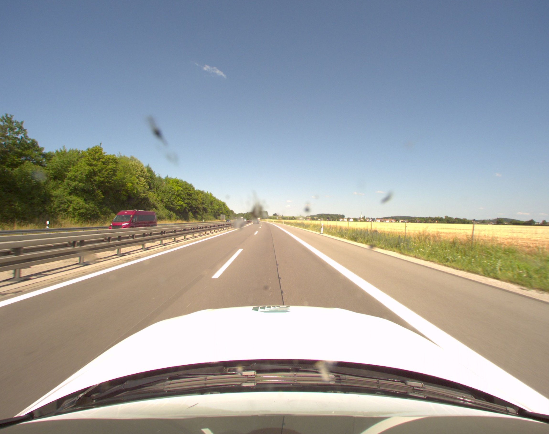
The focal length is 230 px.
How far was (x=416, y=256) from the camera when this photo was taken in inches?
381

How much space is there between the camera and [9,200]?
21499mm

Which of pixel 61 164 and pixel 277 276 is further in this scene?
pixel 61 164

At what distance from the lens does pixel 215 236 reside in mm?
20838

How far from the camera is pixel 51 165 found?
2729 centimetres

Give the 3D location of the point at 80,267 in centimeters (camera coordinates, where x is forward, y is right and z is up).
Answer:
(738, -634, -164)

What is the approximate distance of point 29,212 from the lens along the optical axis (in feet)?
75.9

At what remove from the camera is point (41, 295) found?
468cm

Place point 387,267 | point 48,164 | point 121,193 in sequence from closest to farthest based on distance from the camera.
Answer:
point 387,267 → point 48,164 → point 121,193

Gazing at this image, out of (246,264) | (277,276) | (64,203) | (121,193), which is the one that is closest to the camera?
(277,276)

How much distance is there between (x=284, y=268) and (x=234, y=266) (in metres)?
1.72

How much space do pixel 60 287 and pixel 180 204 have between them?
64.4 metres

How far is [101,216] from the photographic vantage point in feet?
108

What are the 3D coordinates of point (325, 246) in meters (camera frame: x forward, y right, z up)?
(12.66, 2.74, -1.58)

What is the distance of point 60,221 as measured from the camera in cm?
2664

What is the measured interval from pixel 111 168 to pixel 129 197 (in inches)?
446

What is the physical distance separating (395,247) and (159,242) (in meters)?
13.9

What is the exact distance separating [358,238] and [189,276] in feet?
42.0

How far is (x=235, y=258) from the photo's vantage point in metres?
9.12

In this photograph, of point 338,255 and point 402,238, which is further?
point 402,238

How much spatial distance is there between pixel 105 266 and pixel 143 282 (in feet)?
10.7

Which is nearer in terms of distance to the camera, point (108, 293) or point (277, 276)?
point (108, 293)

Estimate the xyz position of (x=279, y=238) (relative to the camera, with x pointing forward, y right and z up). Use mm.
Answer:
(17624, 394, -1642)
